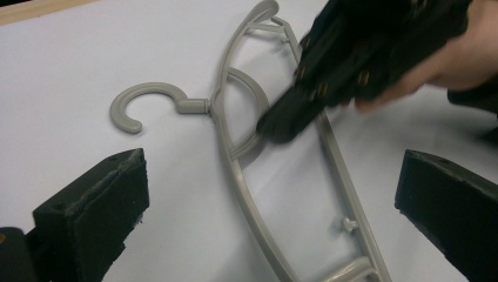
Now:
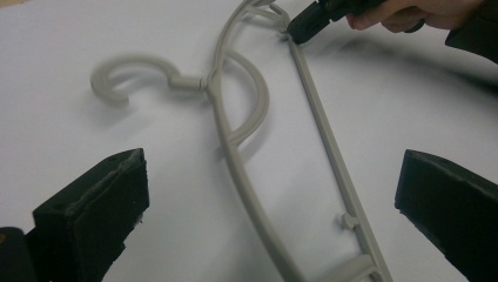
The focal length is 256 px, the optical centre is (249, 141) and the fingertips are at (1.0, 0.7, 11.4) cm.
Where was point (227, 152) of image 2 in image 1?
[227, 164]
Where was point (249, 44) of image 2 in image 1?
[250, 57]
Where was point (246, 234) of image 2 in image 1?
[244, 236]
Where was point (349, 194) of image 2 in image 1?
[349, 197]
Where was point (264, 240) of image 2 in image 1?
[260, 242]
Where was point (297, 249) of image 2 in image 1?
[292, 251]
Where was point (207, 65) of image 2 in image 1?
[211, 85]
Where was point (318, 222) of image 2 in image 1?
[315, 225]
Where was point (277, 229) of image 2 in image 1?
[272, 232]
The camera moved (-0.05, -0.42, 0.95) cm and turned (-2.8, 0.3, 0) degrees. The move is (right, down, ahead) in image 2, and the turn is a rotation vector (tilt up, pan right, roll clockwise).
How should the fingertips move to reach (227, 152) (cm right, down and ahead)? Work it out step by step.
Match in image 1: (227, 164)
Lens distortion: small
Corrected for the turn = (227, 164) rotated by (2.8, -0.3, 0) degrees = (226, 151)
Shift in x = 226 − 227 = -1 px, too small to triangulate
Depth by eye ≈ 19.8 cm
Right of the camera = (x − centre x) × depth / focal length = (227 − 249) × 19.8 / 256 = -1.7 cm
Down from the camera = (y − centre y) × depth / focal length = (152 − 141) × 19.8 / 256 = 0.9 cm
From the fingertips = (right, down, depth) − fingertips = (-1.7, 0.9, 19.8) − (1.0, 0.7, 11.4) = (-2.7, 0.2, 8.4) cm
Would the fingertips close on that exact spot? no
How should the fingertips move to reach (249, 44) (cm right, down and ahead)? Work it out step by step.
Match in image 1: (250, 57)
Lens distortion: small
Corrected for the turn = (250, 57) rotated by (2.8, -0.3, 0) degrees = (249, 43)
Shift in y = 43 − 44 = -1 px, too small to triangulate
Depth by eye ≈ 30.0 cm
Right of the camera = (x − centre x) × depth / focal length = (249 − 249) × 30.0 / 256 = 0.0 cm
Down from the camera = (y − centre y) × depth / focal length = (44 − 141) × 30.0 / 256 = -11.4 cm
From the fingertips = (right, down, depth) − fingertips = (0.0, -11.4, 30.0) − (1.0, 0.7, 11.4) = (-1.0, -12.1, 18.6) cm
Would the fingertips close on that exact spot? no
